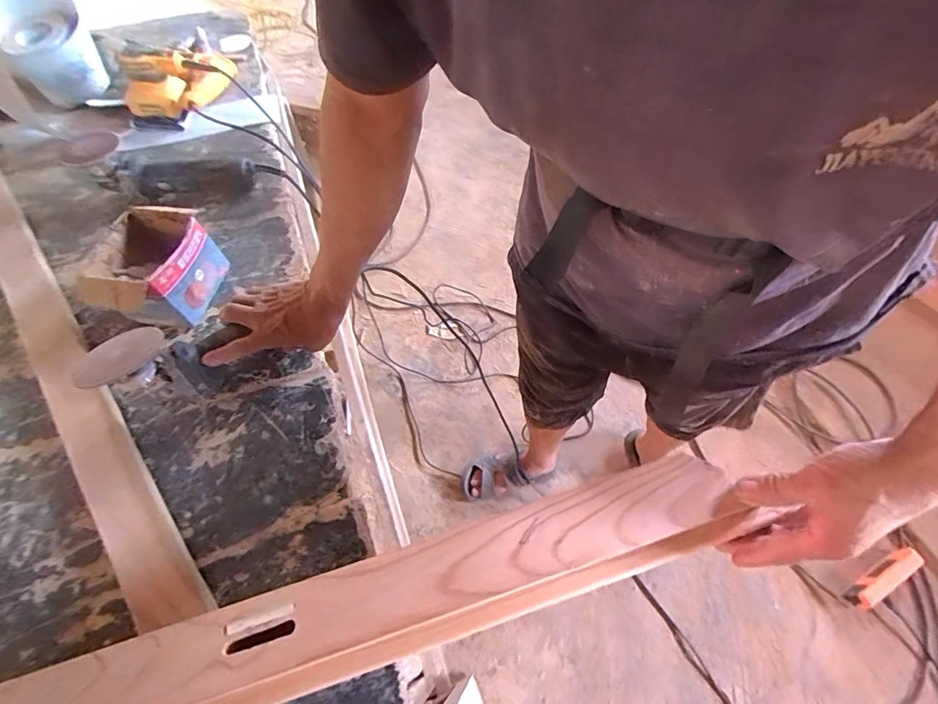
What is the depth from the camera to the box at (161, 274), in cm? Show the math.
Edges: (78, 275), (226, 275)
Actual size across the view ≈ 20.9 cm
Size in the image = 226 - 78 = 148 px
Focal length ≈ 430 px
Distance = focal length × actual size / size in the image = 430 × 20.9 / 148 = 60.7 cm
